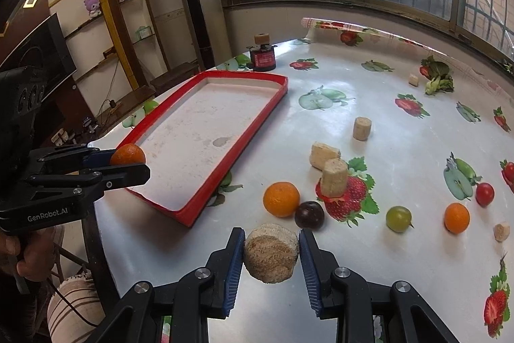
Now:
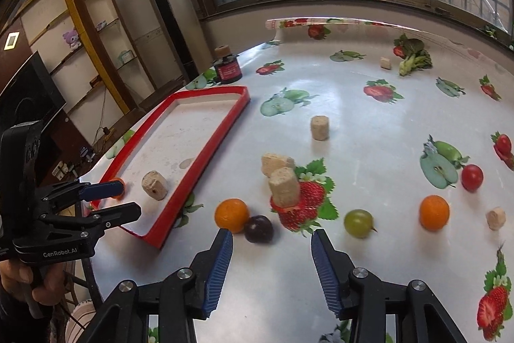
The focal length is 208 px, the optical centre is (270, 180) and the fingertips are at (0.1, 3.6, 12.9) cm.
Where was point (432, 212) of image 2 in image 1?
[457, 217]
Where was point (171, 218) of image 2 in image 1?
[206, 196]
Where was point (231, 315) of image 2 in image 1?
[272, 304]
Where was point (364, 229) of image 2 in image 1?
[404, 224]
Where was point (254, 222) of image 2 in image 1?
[307, 207]
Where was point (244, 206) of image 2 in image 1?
[296, 191]
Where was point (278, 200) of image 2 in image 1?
[328, 189]
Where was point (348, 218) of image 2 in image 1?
[390, 213]
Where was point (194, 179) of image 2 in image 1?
[233, 159]
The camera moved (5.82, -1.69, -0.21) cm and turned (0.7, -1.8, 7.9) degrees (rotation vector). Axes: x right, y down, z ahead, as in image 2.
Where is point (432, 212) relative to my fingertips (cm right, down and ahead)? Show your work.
Match in image 1: (457, 217)
Lens distortion: too large to triangulate
Estimated depth ≈ 14.7 cm
Right of the camera ≈ 14.9 cm
Down from the camera ≈ 3.0 cm
From the fingertips = (right, down, depth) − fingertips = (14.9, 3.0, 14.7) − (0.1, 3.6, 12.9) = (14.8, -0.6, 1.8) cm
Between the fingers? no
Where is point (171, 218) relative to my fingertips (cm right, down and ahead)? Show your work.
Match in image 1: (206, 196)
Lens distortion: too large to triangulate
Estimated depth ≈ 22.1 cm
Right of the camera ≈ -11.6 cm
Down from the camera ≈ 4.5 cm
From the fingertips = (right, down, depth) − fingertips = (-11.6, 4.5, 22.1) − (0.1, 3.6, 12.9) = (-11.7, 0.9, 9.2) cm
Between the fingers? no
